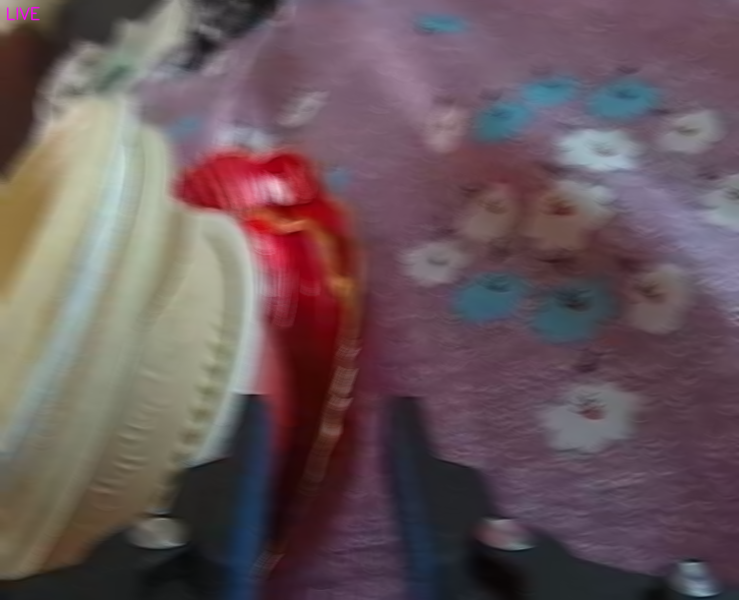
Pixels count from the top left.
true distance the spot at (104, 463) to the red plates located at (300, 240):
8.6 centimetres
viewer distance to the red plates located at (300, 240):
17.0 centimetres
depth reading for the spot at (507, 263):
17.6 centimetres
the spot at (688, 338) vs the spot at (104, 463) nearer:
The spot at (104, 463)
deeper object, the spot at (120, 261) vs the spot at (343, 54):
The spot at (343, 54)
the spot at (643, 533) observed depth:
11.4 centimetres
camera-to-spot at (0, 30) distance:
172.7 centimetres
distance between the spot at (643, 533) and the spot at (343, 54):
27.8 centimetres
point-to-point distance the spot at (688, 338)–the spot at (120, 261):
12.2 centimetres
